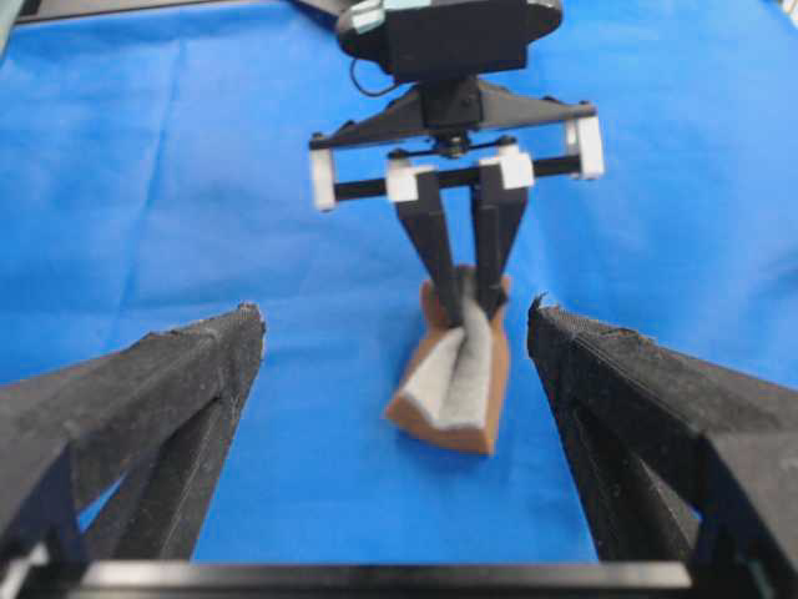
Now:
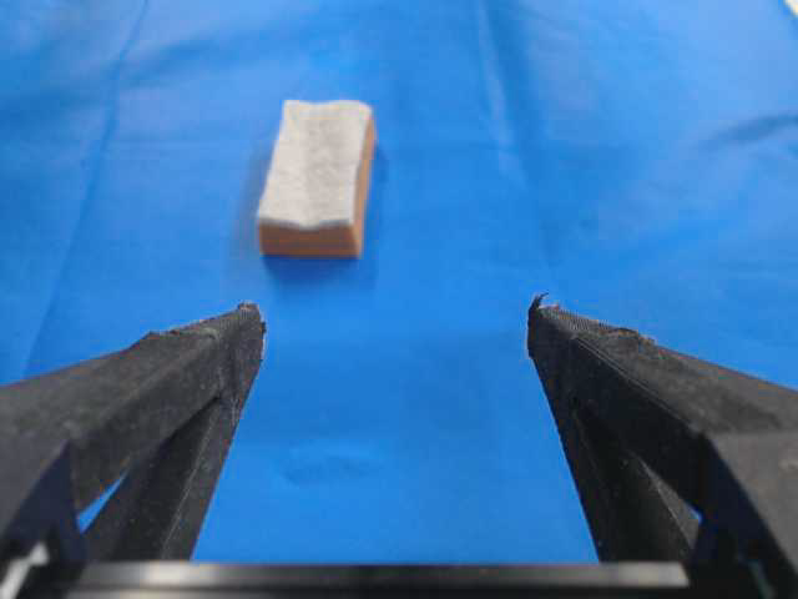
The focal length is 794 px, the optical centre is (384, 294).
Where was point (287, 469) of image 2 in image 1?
out of view
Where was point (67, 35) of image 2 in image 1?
[79, 177]
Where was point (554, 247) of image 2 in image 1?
hidden
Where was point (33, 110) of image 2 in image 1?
[43, 270]
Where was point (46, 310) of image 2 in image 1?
hidden
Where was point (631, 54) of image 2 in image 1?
[683, 177]
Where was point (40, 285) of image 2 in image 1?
hidden
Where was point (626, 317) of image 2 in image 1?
hidden
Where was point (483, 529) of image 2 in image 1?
out of view
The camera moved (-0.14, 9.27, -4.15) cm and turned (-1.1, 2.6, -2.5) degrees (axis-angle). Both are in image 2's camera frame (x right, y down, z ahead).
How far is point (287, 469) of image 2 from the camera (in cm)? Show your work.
In image 1: out of view, so can't triangulate
Depth ≈ 38.2 cm
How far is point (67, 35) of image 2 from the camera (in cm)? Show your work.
In image 1: (79, 177)
Lens distortion: small
Without the rotation = (79, 177) rotated by (1.1, -2.6, 2.5) degrees = (42, 145)
Parallax in y = 145 - 35 = 110 px
Pixels from centre = 145 - 294 = -149 px
Depth = (focal length × move down - pixels from centre × move ahead) / parallax = (794 × 9.27 - (-149) × (-4.15)) / 110 = (7360.38 - 618.35) / 110 = 6742.03 / 110 = 61.3 cm
